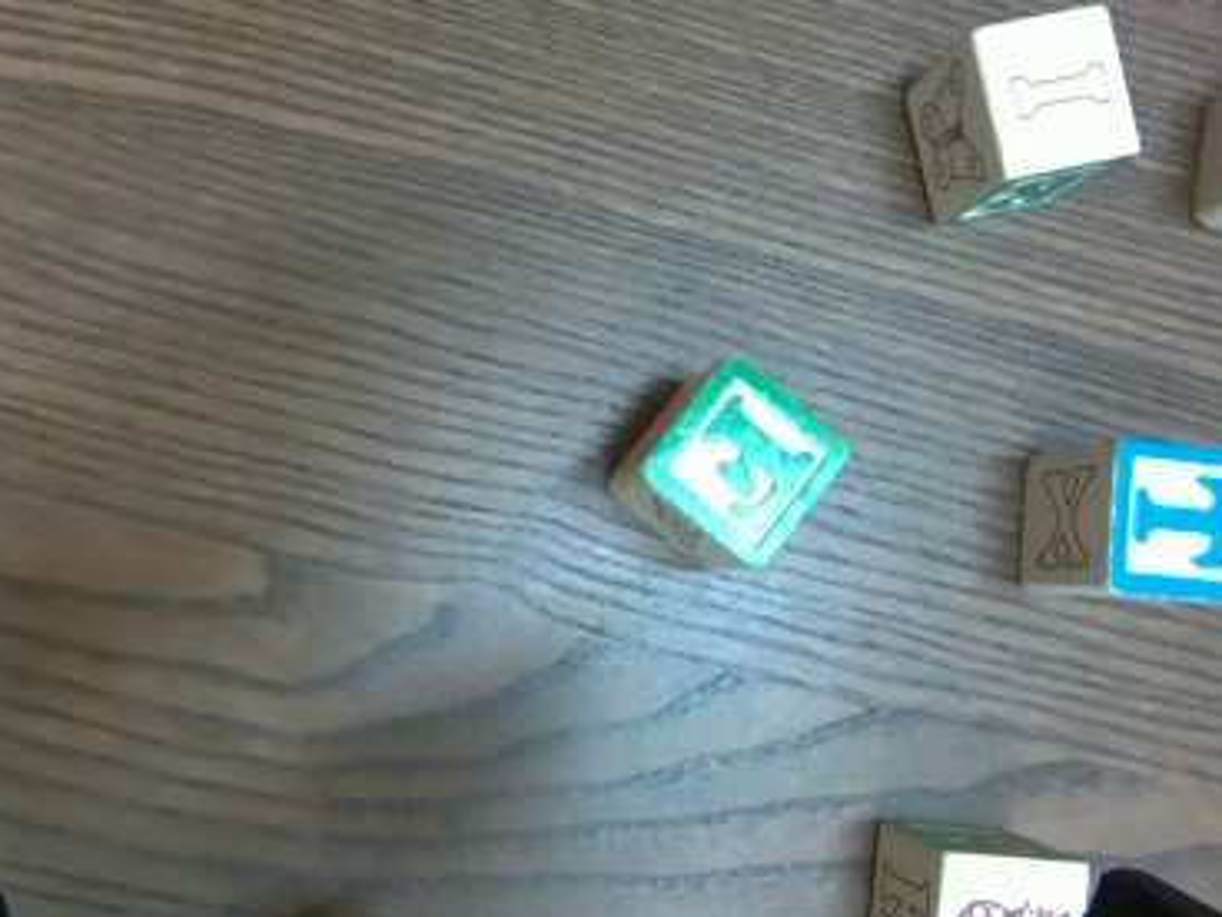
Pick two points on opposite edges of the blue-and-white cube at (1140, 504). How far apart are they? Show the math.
Actual size ~ 3.1 cm
Endpoints: (1135, 597), (1145, 438)
Size in pixels = sqrt((1145 - 1135)**2 + (597 - 438)**2) = 159 px
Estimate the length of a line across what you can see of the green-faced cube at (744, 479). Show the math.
Actual size ~ 3.3 cm
Endpoints: (661, 413), (799, 523)
Size in pixels = sqrt((799 - 661)**2 + (523 - 413)**2) = 176 px
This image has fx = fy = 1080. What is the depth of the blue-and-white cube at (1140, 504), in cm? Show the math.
Depth = focal length * actual size / size in pixels = 1080 * 3.1 / 159 = 21.1 cm
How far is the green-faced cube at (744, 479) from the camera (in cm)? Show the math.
Depth = focal length * actual size / size in pixels = 1080 * 3.3 / 176 = 20.2 cm
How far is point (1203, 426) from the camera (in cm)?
24.5
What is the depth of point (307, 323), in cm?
22.5
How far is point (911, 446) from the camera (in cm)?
23.8
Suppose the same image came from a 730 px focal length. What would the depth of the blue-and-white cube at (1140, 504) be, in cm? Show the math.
Depth = focal length * actual size / size in pixels = 730 * 3.1 / 159 = 14.2 cm
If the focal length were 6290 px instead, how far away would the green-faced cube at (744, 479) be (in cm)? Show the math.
Depth = focal length * actual size / size in pixels = 6290 * 3.3 / 176 = 117.9 cm
